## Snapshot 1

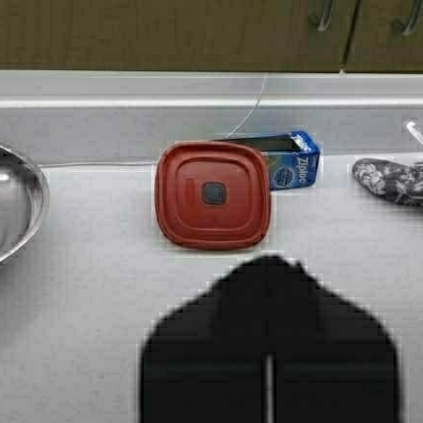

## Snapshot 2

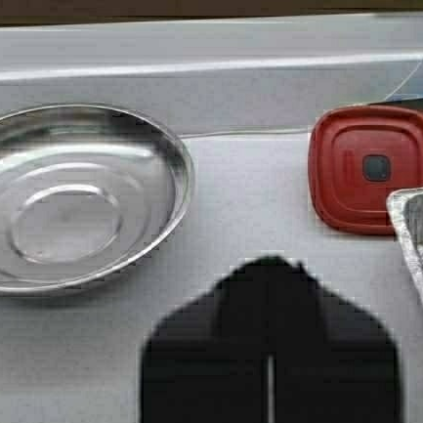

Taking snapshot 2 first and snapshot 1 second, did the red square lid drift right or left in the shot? left
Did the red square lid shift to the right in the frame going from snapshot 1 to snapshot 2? yes
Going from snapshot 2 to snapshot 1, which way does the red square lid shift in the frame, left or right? left
